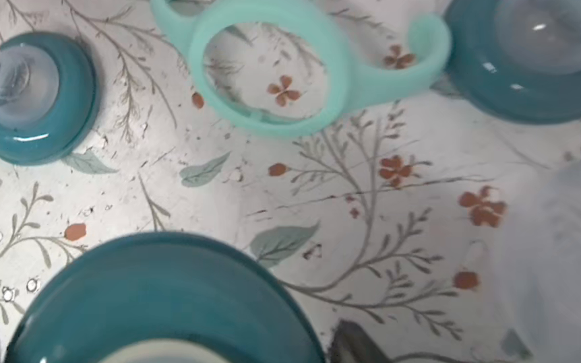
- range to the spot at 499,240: 0.22 m
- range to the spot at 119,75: 0.22 m
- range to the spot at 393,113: 0.23 m
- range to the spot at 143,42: 0.22 m
